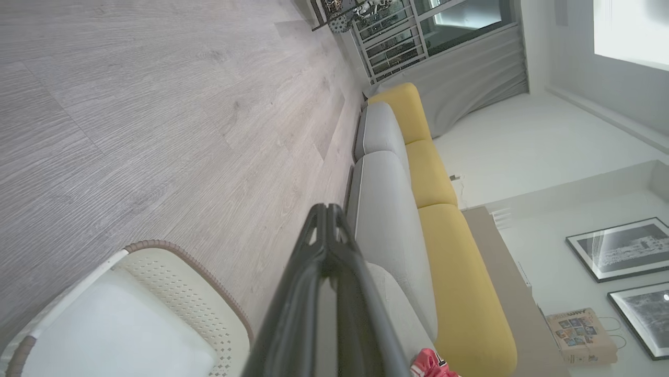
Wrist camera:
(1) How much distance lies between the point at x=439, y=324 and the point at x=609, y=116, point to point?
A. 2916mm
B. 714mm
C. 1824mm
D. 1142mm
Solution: A
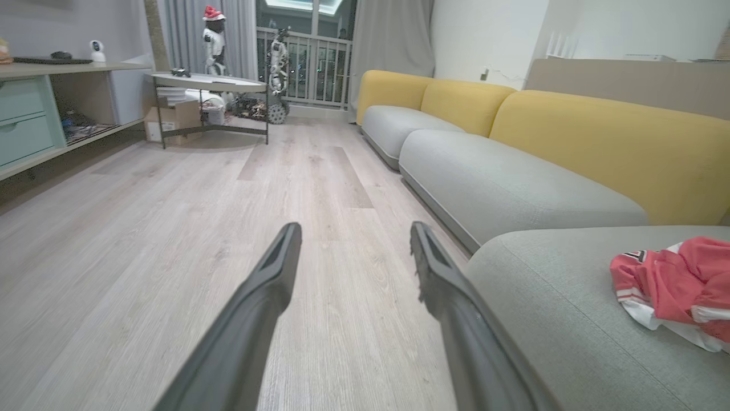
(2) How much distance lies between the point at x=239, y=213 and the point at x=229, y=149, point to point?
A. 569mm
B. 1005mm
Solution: B
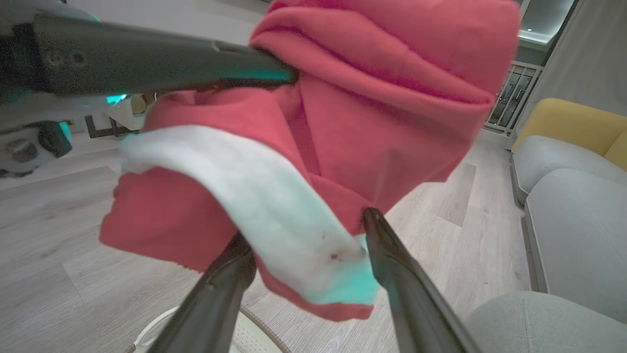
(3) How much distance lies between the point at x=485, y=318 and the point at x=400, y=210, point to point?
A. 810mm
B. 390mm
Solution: A
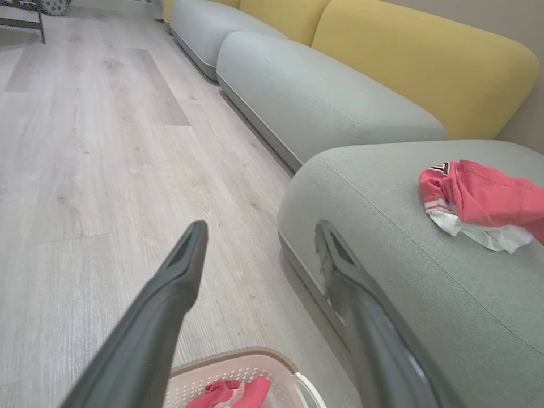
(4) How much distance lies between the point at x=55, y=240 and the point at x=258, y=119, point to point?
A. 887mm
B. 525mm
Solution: A
